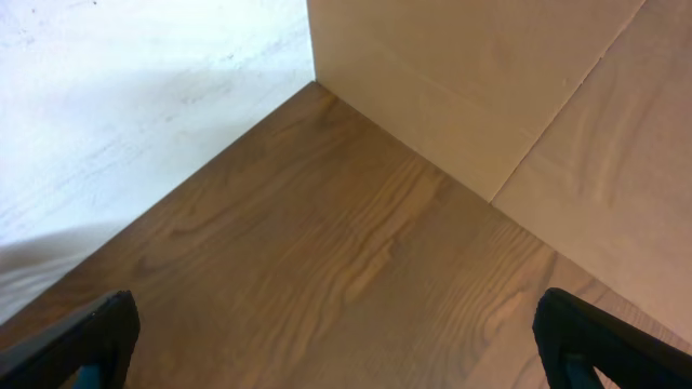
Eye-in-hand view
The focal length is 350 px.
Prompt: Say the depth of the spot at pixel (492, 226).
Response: 563 millimeters.

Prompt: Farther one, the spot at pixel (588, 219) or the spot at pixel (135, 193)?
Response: The spot at pixel (135, 193).

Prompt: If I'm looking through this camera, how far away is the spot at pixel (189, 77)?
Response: 499 millimeters.

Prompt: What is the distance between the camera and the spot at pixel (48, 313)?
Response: 519 millimeters.

